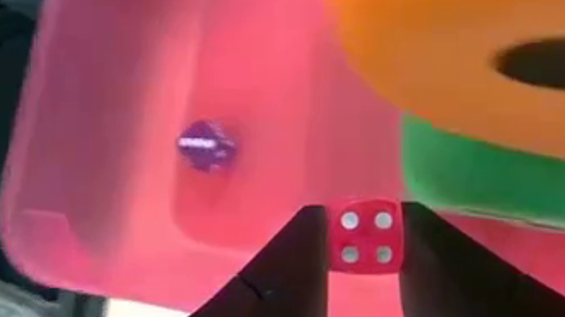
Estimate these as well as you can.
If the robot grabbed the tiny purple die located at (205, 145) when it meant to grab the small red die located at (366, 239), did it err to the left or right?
left
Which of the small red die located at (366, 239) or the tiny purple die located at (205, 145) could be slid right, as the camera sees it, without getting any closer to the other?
the small red die
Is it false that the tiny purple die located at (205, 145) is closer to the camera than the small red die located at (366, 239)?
yes
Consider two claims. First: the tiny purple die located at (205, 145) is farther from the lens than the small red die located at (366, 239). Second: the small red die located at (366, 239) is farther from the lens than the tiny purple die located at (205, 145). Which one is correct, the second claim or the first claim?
the first claim
